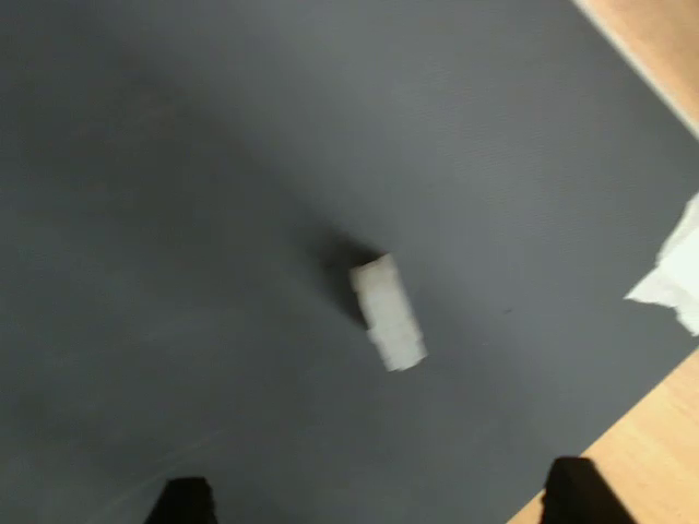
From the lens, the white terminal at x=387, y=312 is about 18.1 centimeters away.
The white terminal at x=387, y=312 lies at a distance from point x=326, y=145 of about 5.0 centimeters.
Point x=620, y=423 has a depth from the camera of 22.6 centimeters.
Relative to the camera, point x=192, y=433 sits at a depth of 21.1 centimeters.
